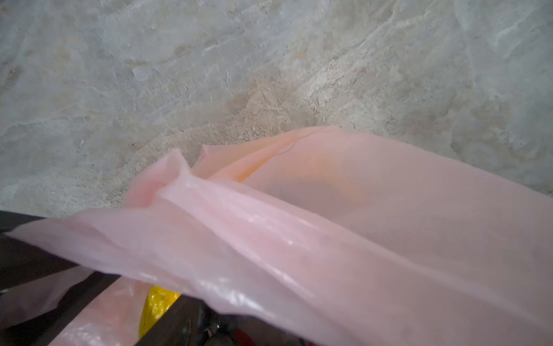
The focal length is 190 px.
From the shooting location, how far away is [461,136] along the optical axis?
0.177m

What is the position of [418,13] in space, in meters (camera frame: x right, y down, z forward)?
(0.152, -0.160, 0.194)

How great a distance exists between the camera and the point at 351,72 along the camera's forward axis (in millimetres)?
187

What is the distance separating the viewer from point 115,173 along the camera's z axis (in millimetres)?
179

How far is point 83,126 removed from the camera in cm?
18.5

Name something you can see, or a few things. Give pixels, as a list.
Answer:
- banana (158,302)

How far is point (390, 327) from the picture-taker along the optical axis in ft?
0.488

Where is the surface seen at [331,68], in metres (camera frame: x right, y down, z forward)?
(0.063, -0.107, 0.188)

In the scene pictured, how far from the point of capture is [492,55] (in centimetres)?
18.7

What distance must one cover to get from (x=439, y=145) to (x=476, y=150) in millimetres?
33

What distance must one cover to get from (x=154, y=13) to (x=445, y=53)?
11.49 inches

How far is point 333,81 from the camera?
18.7 cm

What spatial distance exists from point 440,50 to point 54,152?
1.243 ft

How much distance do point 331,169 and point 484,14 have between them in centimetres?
21.4

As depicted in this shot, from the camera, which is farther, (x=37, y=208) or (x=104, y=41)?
(x=104, y=41)

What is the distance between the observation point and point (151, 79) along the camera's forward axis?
19.1cm
